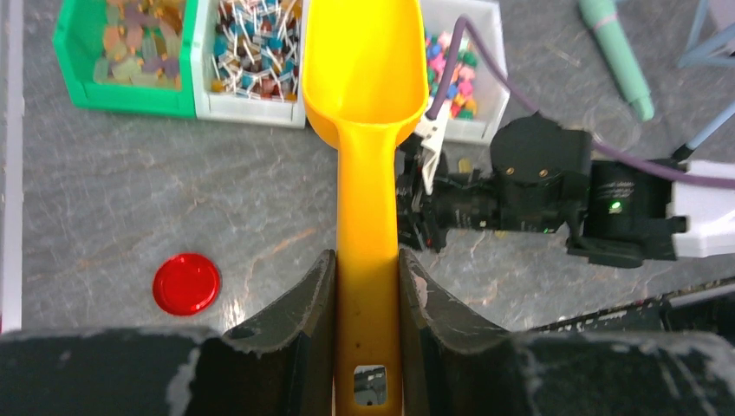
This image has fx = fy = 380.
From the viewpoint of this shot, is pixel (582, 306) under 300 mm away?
No
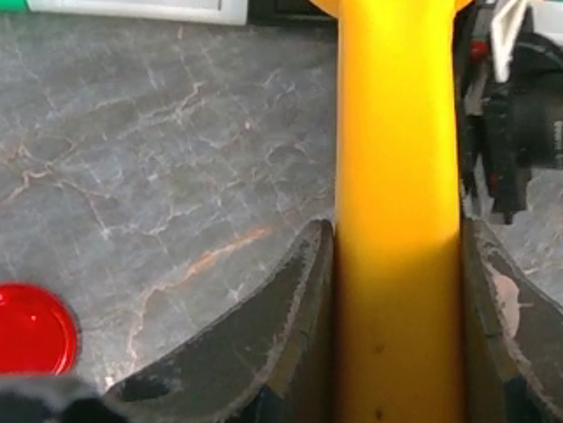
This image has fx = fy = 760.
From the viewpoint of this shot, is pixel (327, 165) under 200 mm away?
No
